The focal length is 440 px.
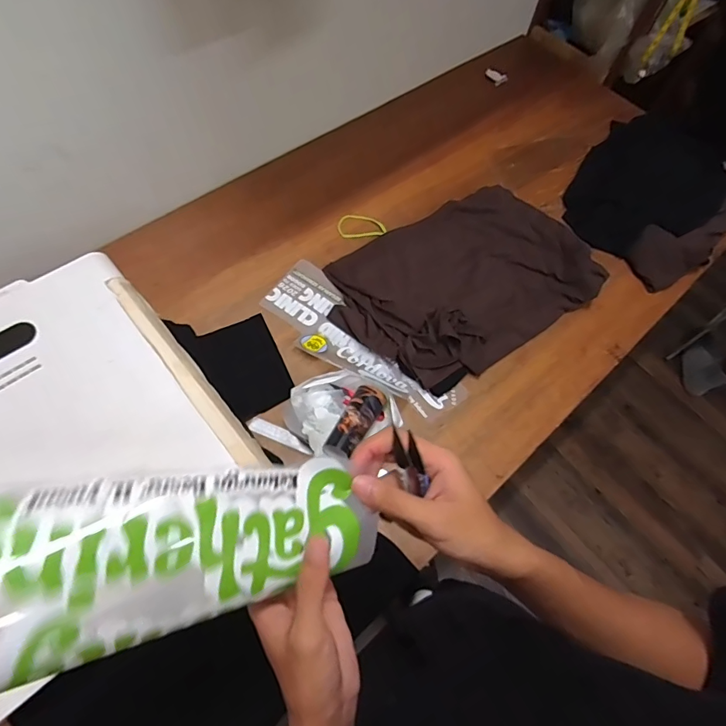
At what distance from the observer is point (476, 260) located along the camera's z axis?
982 mm

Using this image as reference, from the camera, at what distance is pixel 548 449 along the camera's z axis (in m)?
1.680

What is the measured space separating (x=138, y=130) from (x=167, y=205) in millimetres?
178

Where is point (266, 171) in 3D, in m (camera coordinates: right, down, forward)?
(-0.244, -0.485, 1.117)

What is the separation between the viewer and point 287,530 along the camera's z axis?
0.290 metres

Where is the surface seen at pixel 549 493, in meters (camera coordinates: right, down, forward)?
(0.678, 0.475, 1.600)

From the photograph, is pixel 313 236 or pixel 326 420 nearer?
pixel 326 420

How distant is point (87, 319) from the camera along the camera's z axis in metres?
0.669

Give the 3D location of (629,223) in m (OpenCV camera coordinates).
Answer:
(0.667, -0.348, 1.104)

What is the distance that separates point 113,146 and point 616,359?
122.0cm

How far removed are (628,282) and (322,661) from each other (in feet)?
3.426

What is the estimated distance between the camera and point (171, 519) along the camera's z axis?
0.252 metres

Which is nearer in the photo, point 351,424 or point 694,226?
point 351,424

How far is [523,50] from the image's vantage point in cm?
141.2

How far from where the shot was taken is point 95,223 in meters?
1.065

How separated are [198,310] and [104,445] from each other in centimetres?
37.7

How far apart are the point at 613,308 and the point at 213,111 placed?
1.018 meters

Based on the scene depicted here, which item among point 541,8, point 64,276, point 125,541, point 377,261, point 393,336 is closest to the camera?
point 125,541

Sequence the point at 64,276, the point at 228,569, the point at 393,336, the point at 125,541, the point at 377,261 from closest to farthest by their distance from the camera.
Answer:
the point at 125,541, the point at 228,569, the point at 64,276, the point at 393,336, the point at 377,261

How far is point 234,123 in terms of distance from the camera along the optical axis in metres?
1.054

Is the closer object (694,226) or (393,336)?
(393,336)

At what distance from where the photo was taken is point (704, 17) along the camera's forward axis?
1591 millimetres

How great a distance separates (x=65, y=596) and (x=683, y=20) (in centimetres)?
170.2
